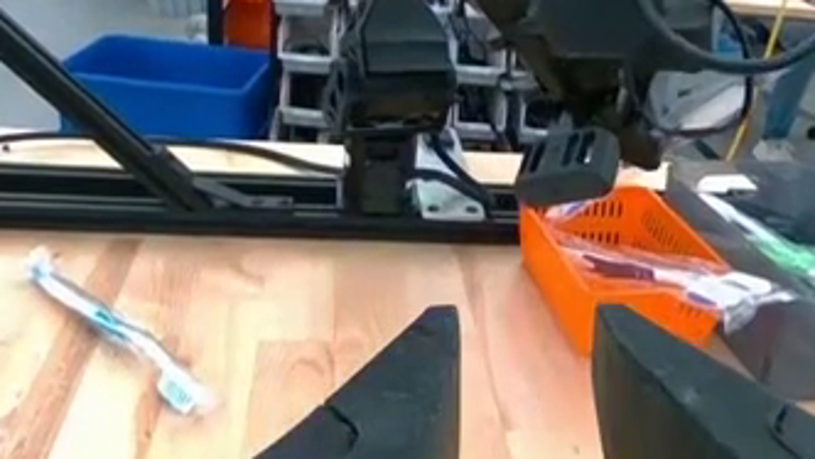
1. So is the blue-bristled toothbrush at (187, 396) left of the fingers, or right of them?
left
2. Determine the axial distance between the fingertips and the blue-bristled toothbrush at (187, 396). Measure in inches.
10.8
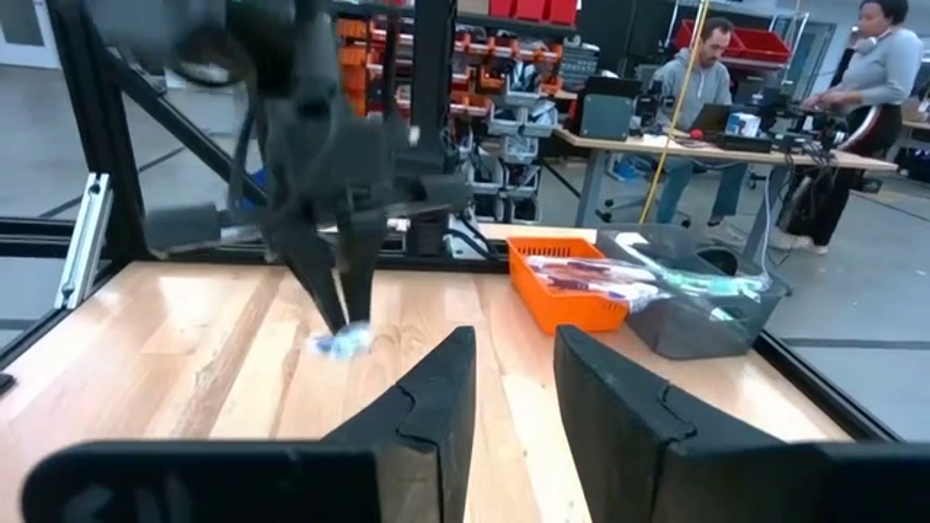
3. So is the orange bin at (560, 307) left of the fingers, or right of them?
right
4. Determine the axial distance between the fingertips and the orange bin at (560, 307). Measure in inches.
13.7
